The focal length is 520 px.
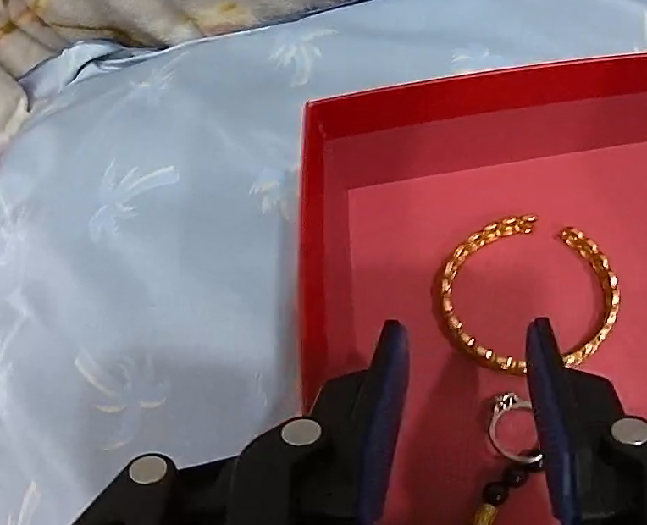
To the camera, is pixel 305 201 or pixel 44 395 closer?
pixel 305 201

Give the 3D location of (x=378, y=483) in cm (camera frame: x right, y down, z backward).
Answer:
(0.8, 3.9, -8.5)

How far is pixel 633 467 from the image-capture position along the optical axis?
6.5 centimetres

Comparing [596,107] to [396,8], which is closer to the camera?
[596,107]

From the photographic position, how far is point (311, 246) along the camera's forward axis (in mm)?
147

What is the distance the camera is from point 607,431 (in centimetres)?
7.2

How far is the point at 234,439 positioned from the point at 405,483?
0.203 ft

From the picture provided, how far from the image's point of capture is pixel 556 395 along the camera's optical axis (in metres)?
0.087

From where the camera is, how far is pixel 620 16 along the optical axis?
0.647 feet

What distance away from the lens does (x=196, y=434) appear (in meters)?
0.180

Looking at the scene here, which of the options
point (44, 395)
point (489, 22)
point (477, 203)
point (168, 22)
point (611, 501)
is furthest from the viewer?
point (168, 22)

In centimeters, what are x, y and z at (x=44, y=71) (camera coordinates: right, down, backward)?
(-21.9, -12.9, -33.3)

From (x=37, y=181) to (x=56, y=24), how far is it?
0.145 metres

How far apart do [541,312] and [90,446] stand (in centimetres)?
18.0

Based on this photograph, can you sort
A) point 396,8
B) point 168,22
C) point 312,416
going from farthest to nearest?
point 168,22, point 396,8, point 312,416

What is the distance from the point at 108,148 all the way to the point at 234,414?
0.156 m

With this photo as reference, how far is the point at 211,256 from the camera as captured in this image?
212 millimetres

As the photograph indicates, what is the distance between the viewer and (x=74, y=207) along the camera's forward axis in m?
0.244

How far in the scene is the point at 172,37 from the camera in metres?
0.327

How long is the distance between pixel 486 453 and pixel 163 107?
0.226m

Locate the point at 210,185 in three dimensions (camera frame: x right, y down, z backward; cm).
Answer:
(-5.2, -3.3, -23.0)

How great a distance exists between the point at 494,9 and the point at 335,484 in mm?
234

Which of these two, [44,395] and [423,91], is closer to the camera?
[423,91]
